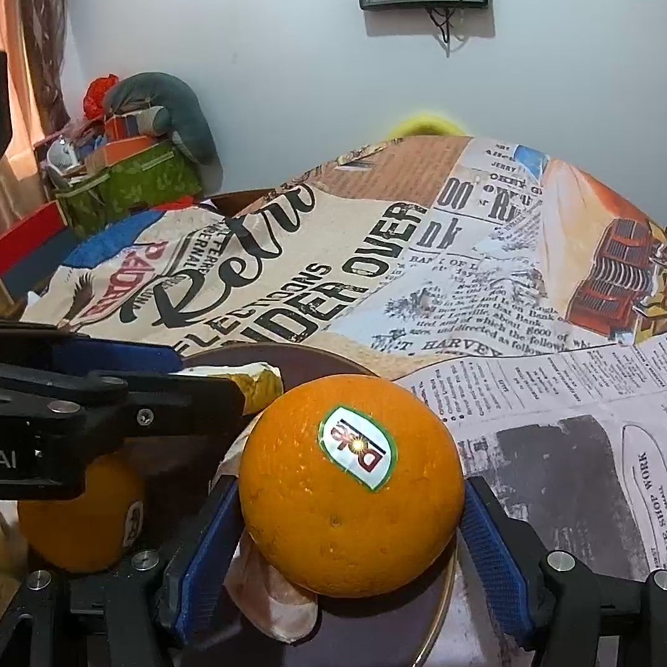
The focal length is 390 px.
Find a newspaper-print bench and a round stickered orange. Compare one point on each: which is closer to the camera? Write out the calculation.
Newspaper-print bench: pixel (642, 450), depth ≈ 14.4 cm
Round stickered orange: pixel (350, 483), depth ≈ 8.8 cm
Comparison: 8.8 < 14.4
Answer: round stickered orange
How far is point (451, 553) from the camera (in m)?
0.117
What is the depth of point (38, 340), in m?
0.117
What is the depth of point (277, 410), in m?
0.104
